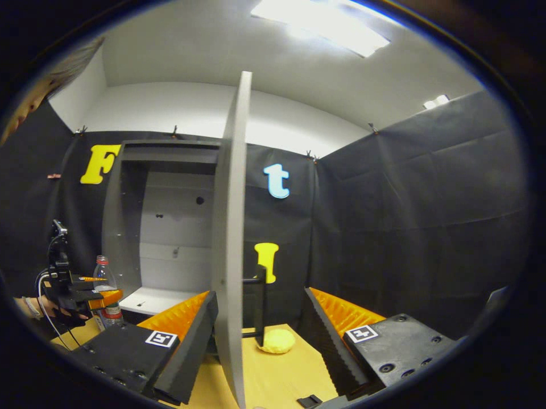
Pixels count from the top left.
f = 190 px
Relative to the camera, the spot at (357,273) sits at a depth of 79.3 centimetres.
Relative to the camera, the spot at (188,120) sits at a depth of 111.9 centimetres.
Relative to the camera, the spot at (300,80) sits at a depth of 136.0 centimetres.
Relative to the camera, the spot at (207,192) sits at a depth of 74.5 centimetres.
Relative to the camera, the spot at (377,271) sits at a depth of 70.1 centimetres.
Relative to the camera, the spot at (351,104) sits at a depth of 159.2 centimetres.
